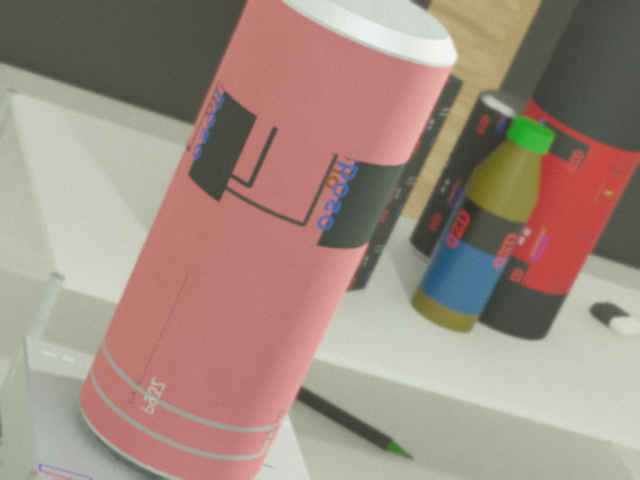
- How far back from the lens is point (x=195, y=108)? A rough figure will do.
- Approximately 381 cm.
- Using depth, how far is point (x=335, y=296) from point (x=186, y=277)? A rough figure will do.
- Approximately 4 cm.
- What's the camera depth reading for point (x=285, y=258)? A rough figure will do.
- Approximately 47 cm.
